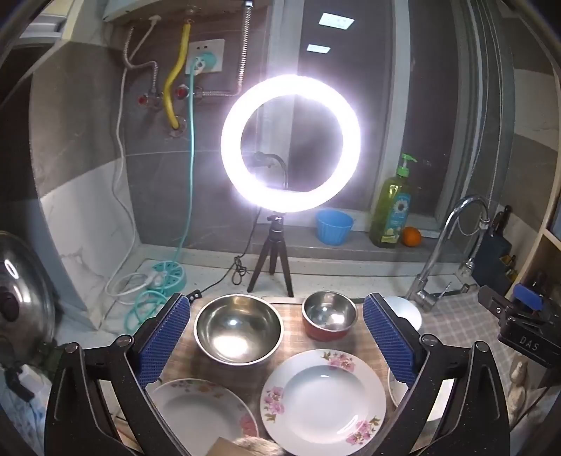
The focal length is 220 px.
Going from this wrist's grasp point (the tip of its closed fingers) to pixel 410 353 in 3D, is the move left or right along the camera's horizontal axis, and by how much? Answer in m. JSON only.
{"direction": "right", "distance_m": 0.051}

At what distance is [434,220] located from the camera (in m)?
0.72

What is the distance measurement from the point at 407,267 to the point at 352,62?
25.87 inches

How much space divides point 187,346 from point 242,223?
32.5 cm

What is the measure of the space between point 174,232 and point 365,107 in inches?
26.04

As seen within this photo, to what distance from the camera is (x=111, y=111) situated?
339mm

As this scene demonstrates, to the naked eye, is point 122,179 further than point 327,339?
Yes

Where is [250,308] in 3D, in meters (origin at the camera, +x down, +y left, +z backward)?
(0.137, 0.048, -0.376)

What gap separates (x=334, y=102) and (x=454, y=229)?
2.445 ft

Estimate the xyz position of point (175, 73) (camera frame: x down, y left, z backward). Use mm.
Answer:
(-317, 202, -304)

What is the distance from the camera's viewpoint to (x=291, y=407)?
25.3cm

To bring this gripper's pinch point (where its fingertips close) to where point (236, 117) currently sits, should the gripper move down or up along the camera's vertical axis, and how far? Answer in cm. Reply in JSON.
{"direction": "up", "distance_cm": 22.1}

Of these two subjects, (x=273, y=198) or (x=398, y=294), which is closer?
(x=273, y=198)

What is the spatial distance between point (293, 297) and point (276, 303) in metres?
0.05

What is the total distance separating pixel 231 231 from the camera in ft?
1.83

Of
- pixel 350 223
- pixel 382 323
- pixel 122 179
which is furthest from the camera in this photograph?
pixel 350 223

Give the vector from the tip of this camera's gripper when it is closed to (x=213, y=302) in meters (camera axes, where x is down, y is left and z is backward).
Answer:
(0.089, 0.114, -0.230)

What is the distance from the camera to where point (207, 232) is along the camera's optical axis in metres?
0.56

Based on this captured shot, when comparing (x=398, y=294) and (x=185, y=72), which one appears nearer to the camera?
(x=185, y=72)

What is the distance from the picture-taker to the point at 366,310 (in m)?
0.11

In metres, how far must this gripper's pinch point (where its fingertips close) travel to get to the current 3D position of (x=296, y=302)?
0.41

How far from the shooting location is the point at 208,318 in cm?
34.2

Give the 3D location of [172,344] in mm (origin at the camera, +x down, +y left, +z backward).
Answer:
(55, 51, -87)

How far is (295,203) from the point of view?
0.42m

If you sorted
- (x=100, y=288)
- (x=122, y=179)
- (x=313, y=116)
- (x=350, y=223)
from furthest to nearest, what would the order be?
1. (x=350, y=223)
2. (x=313, y=116)
3. (x=122, y=179)
4. (x=100, y=288)

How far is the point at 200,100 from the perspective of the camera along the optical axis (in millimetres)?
385

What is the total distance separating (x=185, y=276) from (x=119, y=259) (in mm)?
198
